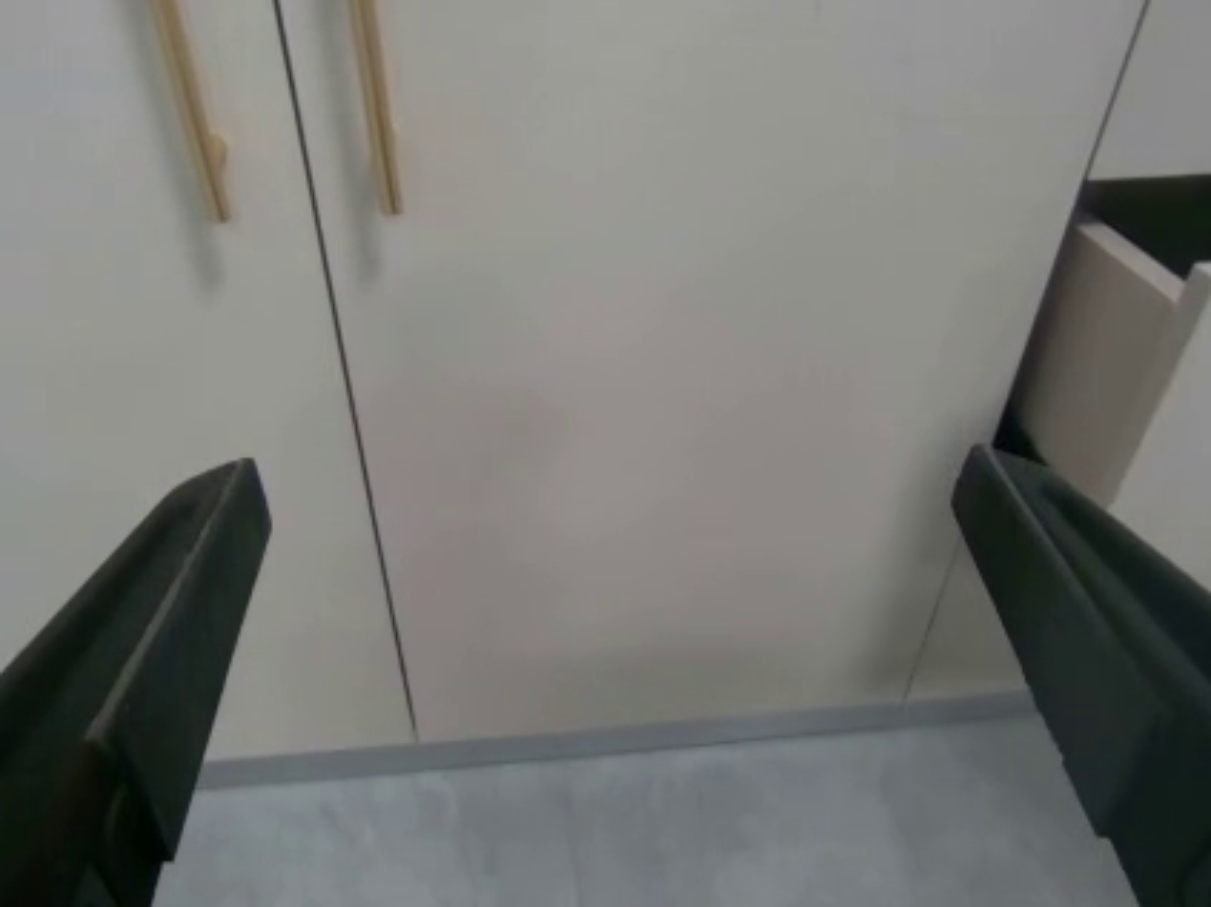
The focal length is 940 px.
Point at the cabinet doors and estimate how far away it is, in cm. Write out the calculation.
Location: (634, 373)
Endpoints: (350, 370), (1014, 370)
Size in the image = 1014 - 350 = 664 px
True size ~ 38.3 cm
Depth = focal length * true size / size in the image = 940 * 38.3 / 664 = 54.2 cm
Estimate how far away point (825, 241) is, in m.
0.475
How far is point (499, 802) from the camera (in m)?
0.778
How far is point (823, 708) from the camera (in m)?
0.739
